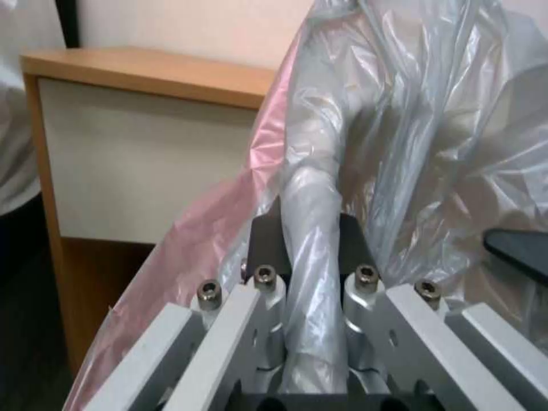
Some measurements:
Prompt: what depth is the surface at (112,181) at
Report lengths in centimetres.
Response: Depth: 32.6 cm.

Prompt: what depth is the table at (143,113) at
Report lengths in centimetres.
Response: Depth: 30.6 cm.

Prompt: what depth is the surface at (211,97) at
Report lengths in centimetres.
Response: Depth: 29.3 cm.

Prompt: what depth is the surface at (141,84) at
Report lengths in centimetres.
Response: Depth: 28.3 cm.

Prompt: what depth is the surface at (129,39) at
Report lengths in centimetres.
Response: Depth: 57.1 cm.

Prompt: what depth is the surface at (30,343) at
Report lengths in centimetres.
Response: Depth: 51.4 cm.

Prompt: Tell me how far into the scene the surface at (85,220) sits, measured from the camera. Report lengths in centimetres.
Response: Roughly 33.8 cm from the viewpoint.

